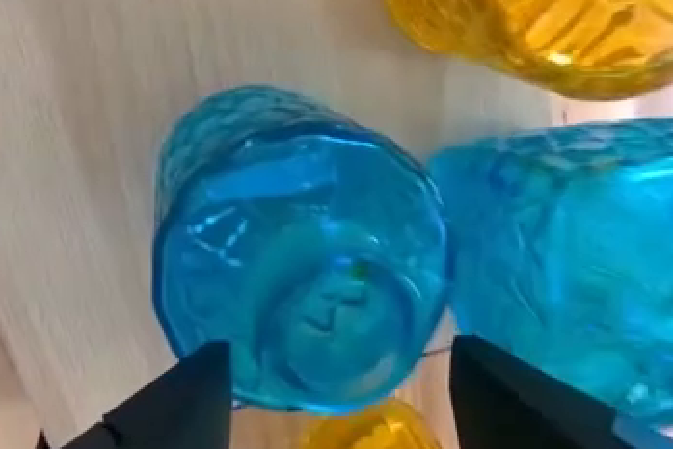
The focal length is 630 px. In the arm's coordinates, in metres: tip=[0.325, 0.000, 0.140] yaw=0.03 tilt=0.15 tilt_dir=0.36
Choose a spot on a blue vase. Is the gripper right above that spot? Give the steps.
Blue vase: pixel (299, 251)
Going straight down, the gripper lands at: (336, 349)
Offset right in the picture ≈ -0.006 m
Offset up in the picture ≈ 0.018 m
Picture right, in the arm's axes = (cos(yaw), sin(yaw)) = (cos(0.03), sin(0.03)) = (1.000, 0.030)
Picture up, in the arm's axes = (-sin(yaw), cos(yaw)) = (-0.030, 1.000)
Move = offset right * picture right + offset up * picture up = -0.006 * (1.000, 0.030) + 0.018 * (-0.030, 1.000) = (-0.007, 0.018) m
Goal = tip + move = (0.325, 0.000) + (-0.007, 0.018) = (0.318, 0.018) m
Distance to move = sqrt((-0.007)^2 + 0.018^2) = 0.019 m
Lined up (within 0.02 m)? 0.019 < 0.02, so yes
